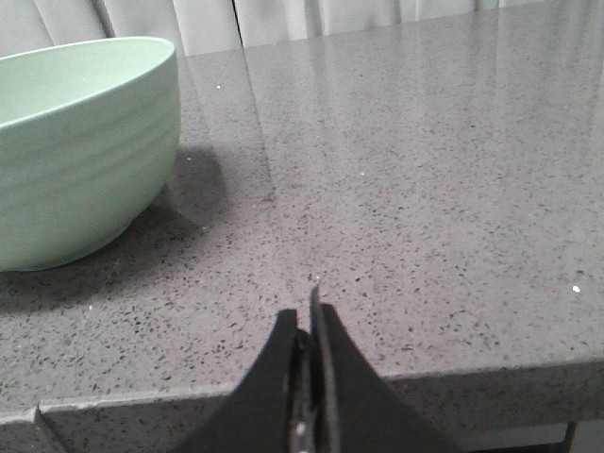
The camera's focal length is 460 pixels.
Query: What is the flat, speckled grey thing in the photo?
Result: It is a stone-look countertop.
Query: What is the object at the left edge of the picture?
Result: It is a pale green bowl.
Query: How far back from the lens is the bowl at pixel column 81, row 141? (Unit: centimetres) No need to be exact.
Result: 21
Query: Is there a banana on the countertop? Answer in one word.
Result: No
